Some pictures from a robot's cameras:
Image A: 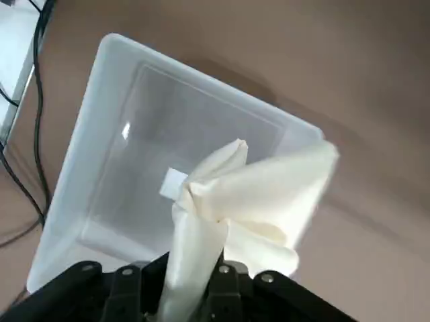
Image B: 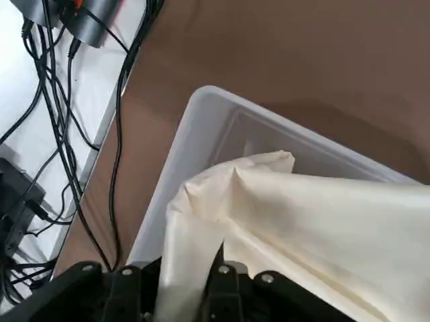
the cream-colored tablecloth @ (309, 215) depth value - 159 millimetres
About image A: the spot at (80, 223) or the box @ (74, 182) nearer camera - the box @ (74, 182)
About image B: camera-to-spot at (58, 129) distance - 335 millimetres
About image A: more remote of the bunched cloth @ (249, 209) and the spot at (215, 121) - the spot at (215, 121)
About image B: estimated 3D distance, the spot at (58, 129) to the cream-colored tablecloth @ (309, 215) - 324 millimetres
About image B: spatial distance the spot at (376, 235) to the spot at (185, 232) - 124 millimetres
